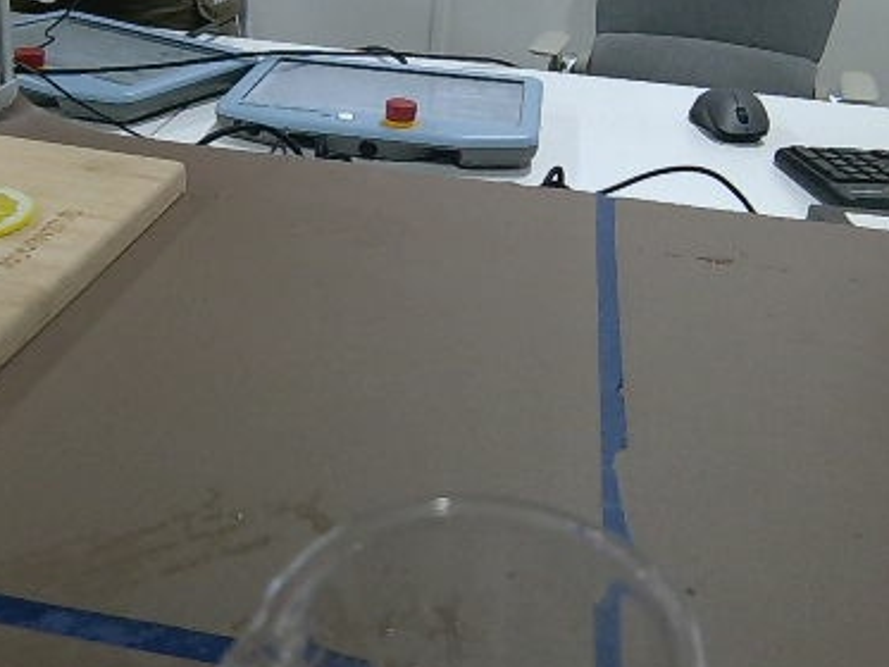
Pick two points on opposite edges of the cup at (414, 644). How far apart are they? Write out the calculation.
Real span ≈ 12.9 cm
Endpoints: (234, 644), (699, 644)
Apparent span = 699 - 234 = 465 px
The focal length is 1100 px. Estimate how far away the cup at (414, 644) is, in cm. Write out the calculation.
Depth = focal length · real span / apparent span = 1100 · 12.9 / 465 = 30.5 cm
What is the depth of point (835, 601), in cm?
33.9
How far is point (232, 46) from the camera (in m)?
1.234
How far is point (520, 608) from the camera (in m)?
0.319
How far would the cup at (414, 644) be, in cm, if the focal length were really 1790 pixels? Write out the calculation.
Depth = focal length · real span / apparent span = 1790 · 12.9 / 465 = 49.7 cm
